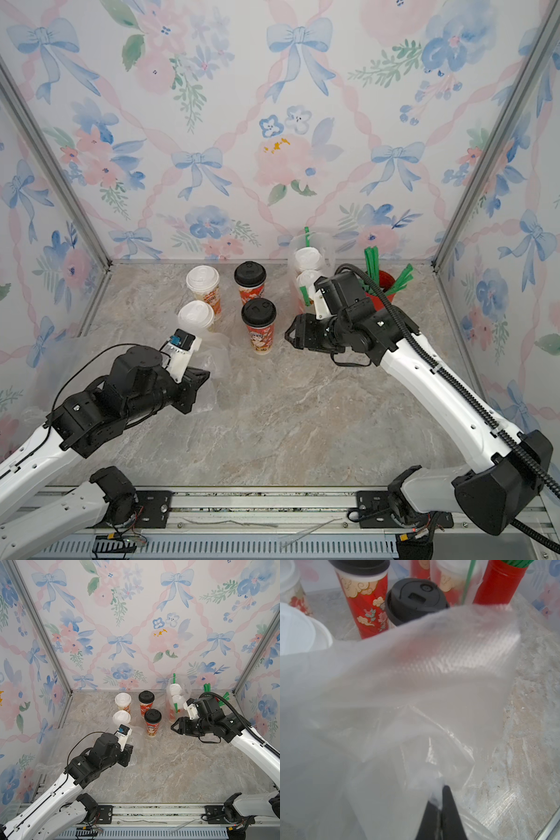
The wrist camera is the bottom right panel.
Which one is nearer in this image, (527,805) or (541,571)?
(527,805)

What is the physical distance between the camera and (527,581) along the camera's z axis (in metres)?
0.598

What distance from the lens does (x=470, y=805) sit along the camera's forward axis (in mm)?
264

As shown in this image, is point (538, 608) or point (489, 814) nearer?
point (489, 814)

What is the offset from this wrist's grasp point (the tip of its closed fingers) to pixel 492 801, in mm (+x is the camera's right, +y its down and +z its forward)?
(118, 122, 174)

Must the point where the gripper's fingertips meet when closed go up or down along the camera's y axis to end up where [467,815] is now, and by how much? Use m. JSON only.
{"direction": "down", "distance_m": 0.134}

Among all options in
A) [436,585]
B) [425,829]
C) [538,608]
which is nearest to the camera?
[425,829]

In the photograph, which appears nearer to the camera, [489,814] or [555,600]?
[489,814]

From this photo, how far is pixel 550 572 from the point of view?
520mm

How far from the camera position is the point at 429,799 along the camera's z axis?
8.2 cm

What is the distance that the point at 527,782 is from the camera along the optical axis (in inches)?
11.18

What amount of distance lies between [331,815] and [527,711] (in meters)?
0.428

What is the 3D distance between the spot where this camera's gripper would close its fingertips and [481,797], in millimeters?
232

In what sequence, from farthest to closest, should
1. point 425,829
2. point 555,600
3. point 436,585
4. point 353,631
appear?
point 555,600 > point 353,631 > point 436,585 > point 425,829

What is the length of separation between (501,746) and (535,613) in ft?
1.732

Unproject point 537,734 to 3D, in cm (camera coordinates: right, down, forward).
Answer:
(27.6, 7.6, 32.9)

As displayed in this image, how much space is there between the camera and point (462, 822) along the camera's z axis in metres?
0.252

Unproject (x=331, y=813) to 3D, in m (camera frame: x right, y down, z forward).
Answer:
(-0.129, 0.158, 0.253)

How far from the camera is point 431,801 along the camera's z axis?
0.254 feet

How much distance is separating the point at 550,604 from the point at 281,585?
78.4cm

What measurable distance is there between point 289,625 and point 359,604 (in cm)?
15.2

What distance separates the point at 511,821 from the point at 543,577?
773mm

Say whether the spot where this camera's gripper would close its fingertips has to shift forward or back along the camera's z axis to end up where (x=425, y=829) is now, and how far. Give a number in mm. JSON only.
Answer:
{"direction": "back", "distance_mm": 31}

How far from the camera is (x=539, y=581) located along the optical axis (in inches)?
21.93

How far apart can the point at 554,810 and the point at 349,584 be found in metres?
0.516

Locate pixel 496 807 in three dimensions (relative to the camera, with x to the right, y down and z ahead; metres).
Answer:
(0.138, 0.183, 0.263)

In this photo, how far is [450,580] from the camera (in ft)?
0.970
